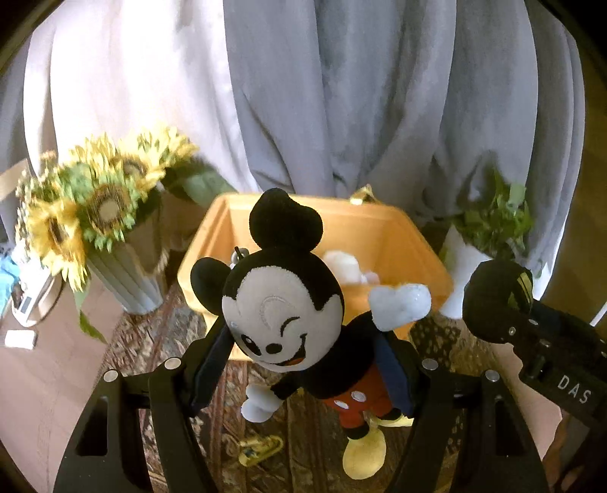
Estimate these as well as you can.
Of the two, point (181, 190) and point (285, 350), the farther is point (181, 190).
The 3D distance between point (223, 219) and point (392, 123) comes to 282 millimetres.
The image puts point (223, 219) at a depth of 303 millimetres.
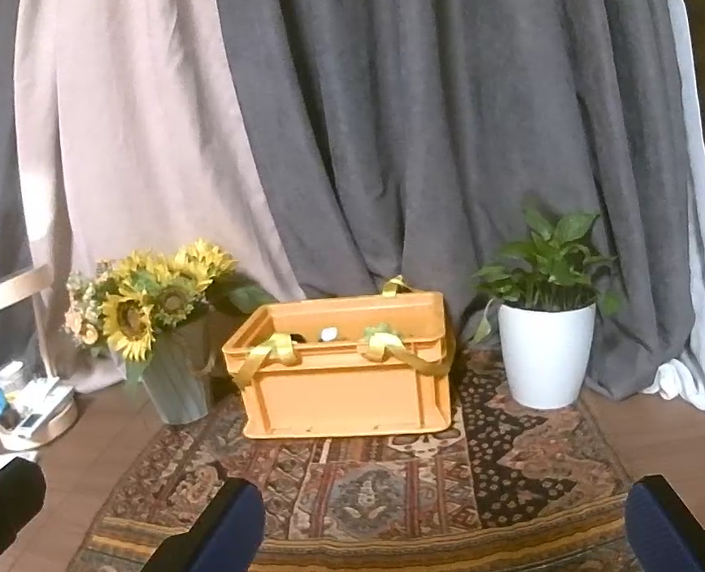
Of the two, point (190, 234) and point (373, 513), the farther is point (190, 234).
The 3D distance between point (473, 93) and point (613, 200) comes to 267 millimetres.
The image puts point (404, 248) at a depth of 765 millimetres.
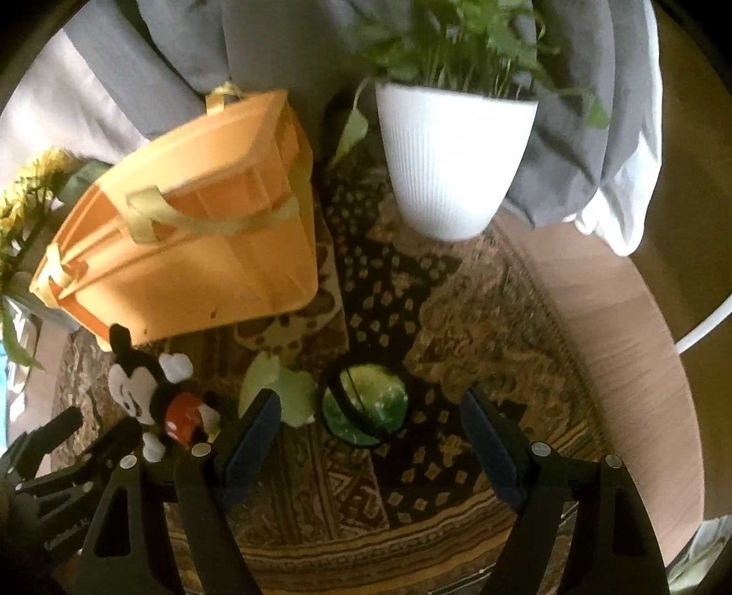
Of the two, point (187, 328) and point (207, 257), the farther is point (187, 328).
The 3D distance between point (427, 520) and point (187, 328) comes to 256 millimetres.
The image puts point (492, 175) at a depth of 194 millimetres.
